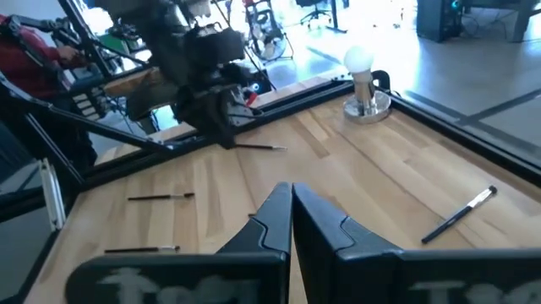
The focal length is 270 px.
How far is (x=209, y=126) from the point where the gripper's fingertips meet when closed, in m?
0.26

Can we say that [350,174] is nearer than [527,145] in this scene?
Yes

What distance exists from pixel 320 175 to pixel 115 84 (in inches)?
57.02

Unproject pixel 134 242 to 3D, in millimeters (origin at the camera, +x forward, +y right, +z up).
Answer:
(455, -223, -154)

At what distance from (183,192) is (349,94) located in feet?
1.53

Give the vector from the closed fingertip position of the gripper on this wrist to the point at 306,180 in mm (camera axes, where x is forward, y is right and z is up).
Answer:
(366, 55, -33)

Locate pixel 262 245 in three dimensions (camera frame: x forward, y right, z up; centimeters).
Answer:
(6.0, -0.1, -2.1)

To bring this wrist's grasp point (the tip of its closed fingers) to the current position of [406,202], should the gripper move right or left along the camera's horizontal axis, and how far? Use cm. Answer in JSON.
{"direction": "right", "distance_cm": 18.2}

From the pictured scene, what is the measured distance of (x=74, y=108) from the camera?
61.39 inches

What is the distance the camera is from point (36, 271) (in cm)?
45.5

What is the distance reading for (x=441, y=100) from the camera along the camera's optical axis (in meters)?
2.11

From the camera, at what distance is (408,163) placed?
0.45 metres

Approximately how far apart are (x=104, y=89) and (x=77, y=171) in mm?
1063

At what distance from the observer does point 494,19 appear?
9.310 feet

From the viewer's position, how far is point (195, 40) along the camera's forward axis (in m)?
0.31

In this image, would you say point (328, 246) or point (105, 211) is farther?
point (105, 211)

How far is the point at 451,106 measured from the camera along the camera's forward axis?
2.01 m

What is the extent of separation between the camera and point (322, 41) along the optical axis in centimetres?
415.0

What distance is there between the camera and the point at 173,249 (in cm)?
42.3

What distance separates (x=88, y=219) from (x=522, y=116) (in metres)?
2.33

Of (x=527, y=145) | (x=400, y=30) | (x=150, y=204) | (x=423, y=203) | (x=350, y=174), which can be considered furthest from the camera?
(x=400, y=30)

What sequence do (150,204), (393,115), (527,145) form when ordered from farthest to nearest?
(527,145), (393,115), (150,204)

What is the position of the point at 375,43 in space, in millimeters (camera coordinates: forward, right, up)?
(3532, 1382, 1379)

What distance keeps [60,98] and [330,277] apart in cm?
187.4

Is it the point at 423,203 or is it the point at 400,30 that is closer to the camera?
the point at 423,203

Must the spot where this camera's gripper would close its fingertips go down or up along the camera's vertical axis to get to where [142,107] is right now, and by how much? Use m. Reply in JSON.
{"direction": "up", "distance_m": 0.060}

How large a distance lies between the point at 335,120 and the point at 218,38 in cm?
37.6
